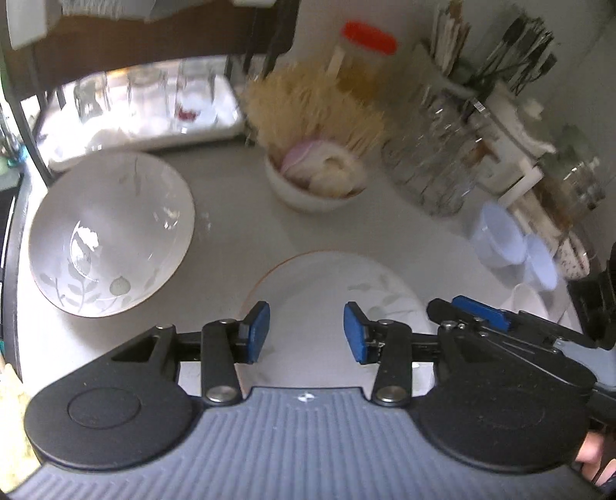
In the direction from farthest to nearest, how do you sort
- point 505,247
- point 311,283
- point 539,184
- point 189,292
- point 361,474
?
point 539,184, point 505,247, point 311,283, point 189,292, point 361,474

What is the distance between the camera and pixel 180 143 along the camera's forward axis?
1.050 ft

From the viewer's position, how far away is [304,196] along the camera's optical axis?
27.9 cm

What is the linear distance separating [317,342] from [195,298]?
0.121 metres

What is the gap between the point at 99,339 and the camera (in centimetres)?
20.0

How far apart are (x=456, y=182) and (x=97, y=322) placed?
46.0 cm

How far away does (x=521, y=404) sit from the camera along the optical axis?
1.80 inches

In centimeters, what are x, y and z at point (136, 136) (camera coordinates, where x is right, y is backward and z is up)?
(-22.2, -30.8, 13.7)

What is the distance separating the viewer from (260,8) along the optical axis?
0.849ft

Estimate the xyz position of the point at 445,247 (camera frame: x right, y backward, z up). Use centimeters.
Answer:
(20.1, -39.2, -0.7)

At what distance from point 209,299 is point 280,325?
7.0 centimetres

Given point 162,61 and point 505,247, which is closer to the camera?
point 162,61

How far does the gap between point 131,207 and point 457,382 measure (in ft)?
1.053

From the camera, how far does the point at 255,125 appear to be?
0.275m

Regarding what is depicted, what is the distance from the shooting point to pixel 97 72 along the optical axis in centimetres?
22.8

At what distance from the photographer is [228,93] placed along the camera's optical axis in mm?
378

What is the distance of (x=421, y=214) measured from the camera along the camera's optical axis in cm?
41.1

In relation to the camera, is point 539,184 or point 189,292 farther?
point 539,184

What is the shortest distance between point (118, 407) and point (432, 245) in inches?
15.99

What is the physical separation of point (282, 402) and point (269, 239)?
0.257 meters

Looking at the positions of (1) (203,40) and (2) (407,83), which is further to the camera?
(2) (407,83)

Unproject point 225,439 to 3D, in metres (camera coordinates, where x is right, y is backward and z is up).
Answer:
(-0.016, -0.045, -0.038)

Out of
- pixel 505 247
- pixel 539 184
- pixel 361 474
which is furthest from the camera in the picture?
pixel 539 184
